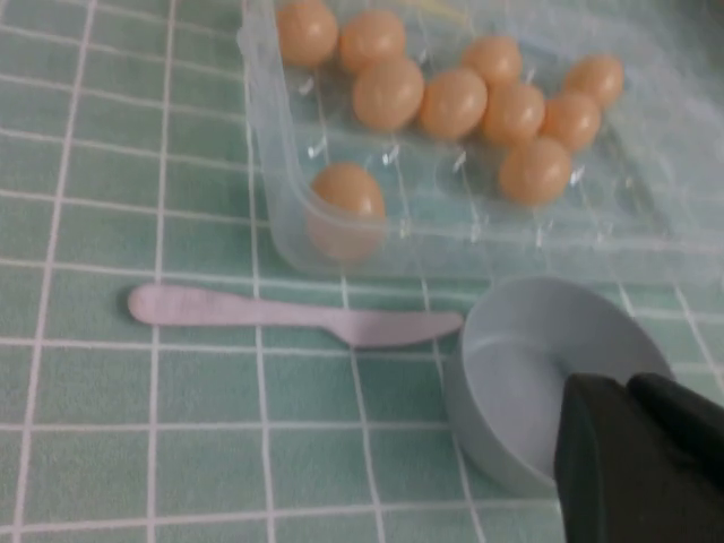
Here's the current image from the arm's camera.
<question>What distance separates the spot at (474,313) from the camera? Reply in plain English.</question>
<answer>33.8 centimetres or so.</answer>
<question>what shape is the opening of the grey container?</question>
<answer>It's round.</answer>
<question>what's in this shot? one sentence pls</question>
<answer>A clear plastic bin holding orange-brown egg-like objects sits on a green surface with a white grid, with a pale pink knife and a grey bowl in front of it and part of a dark gripper at the lower right.</answer>
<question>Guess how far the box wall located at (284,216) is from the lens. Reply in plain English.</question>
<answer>Approximately 32.8 centimetres.</answer>
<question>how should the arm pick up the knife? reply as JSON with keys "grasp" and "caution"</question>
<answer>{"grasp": "close the jaws across the narrow width of the handle, near the middle of its length", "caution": "the blade tip is right by the grey bowl, so lift straight up before moving sideways"}</answer>
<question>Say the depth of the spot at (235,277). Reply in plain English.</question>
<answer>The depth is 34.5 centimetres.</answer>
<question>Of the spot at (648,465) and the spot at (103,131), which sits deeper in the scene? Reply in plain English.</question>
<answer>I think the spot at (103,131).</answer>
